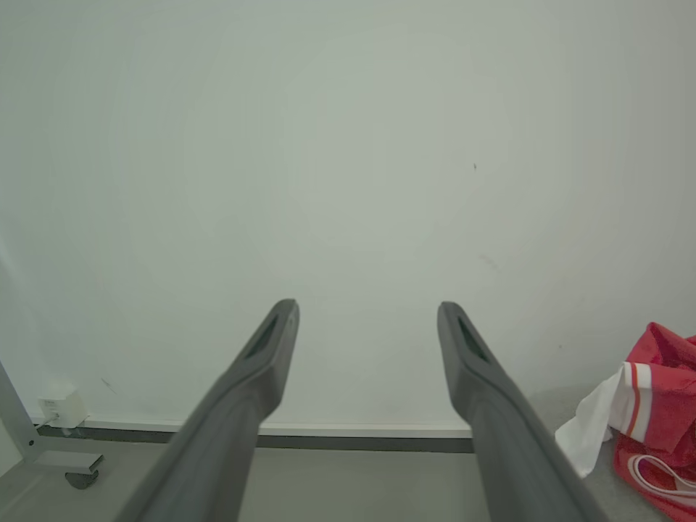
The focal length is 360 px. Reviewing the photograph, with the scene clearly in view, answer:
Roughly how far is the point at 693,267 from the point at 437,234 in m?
0.42

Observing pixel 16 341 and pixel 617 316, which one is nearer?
pixel 617 316

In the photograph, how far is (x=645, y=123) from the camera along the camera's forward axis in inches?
19.29

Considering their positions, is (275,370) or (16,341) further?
(16,341)

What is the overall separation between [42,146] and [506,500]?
941 mm

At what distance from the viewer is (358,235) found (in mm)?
633

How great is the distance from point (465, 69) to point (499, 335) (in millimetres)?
445

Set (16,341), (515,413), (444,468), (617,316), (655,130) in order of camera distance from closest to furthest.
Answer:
(515,413)
(655,130)
(617,316)
(444,468)
(16,341)

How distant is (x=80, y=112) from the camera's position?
67.9cm

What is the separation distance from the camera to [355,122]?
0.58 m

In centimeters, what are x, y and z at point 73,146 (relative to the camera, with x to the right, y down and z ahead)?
(-51.7, -21.6, 70.2)

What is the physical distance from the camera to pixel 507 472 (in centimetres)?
5.9

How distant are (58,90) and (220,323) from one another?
1.690 feet

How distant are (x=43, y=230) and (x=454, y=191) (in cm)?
83.8

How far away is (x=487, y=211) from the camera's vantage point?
575 millimetres

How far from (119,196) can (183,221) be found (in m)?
0.14

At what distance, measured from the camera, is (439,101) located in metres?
0.55

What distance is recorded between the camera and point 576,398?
14.80 inches

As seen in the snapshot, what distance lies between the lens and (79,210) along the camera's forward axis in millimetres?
740

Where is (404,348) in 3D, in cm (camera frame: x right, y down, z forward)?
(10.9, 17.2, 67.7)

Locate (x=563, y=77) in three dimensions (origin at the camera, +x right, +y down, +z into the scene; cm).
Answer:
(31.1, -26.5, 50.1)

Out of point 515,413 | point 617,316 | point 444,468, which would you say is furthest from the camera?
point 444,468

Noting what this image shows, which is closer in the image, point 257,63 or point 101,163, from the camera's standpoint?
point 257,63
